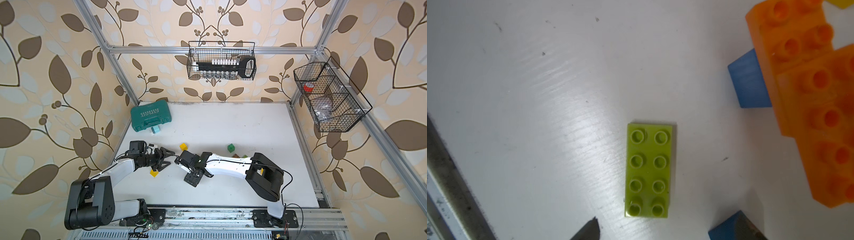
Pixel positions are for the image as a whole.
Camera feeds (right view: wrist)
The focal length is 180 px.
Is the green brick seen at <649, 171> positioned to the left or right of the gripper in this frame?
Left
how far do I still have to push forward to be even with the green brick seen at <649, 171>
0.036 meters
